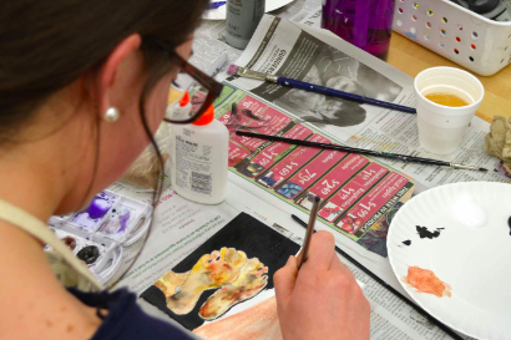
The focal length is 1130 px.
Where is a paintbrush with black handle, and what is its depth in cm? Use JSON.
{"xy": [355, 151], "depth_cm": 120.3}
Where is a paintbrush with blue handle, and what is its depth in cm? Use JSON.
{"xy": [314, 87], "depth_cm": 127.1}
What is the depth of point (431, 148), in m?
1.207
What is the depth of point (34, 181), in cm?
88.2
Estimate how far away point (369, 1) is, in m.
1.278
